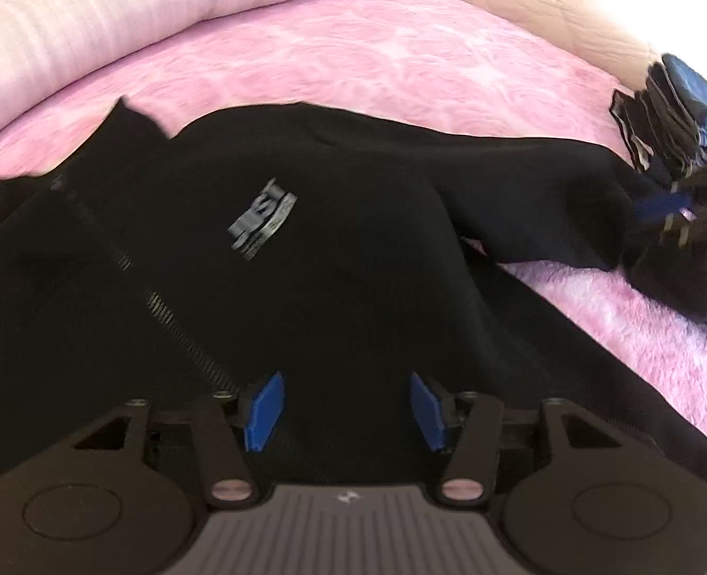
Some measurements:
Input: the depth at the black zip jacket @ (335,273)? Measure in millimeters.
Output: 230 mm
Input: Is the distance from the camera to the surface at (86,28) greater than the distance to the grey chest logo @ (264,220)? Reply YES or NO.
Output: YES
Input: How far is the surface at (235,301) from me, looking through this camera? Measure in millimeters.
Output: 222 mm
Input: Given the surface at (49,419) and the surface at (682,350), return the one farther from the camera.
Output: The surface at (682,350)
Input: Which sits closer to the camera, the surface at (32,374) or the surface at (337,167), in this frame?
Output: The surface at (32,374)
